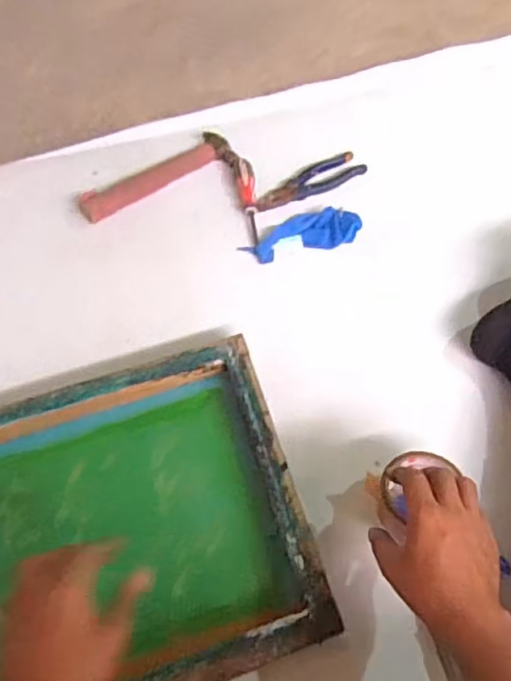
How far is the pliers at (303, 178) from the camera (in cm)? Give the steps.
Opposite edges: (253, 207), (366, 165)
Real span across the line of sight ≈ 19.3 cm
Span in pixels = √((366 - 253)² + (207 - 165)²) = 121 px
Focal length ≈ 560 px
Depth = focal length × real span / span in pixels = 560 × 19.3 / 121 = 89.3 cm
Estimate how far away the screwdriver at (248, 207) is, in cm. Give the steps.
Opposite edges: (245, 159), (251, 243)
Real span across the line of sight ≈ 13.1 cm
Span in pixels = √((251 - 245)² + (243 - 159)²) = 84 px
Depth = focal length × real span / span in pixels = 560 × 13.1 / 84 = 87.3 cm
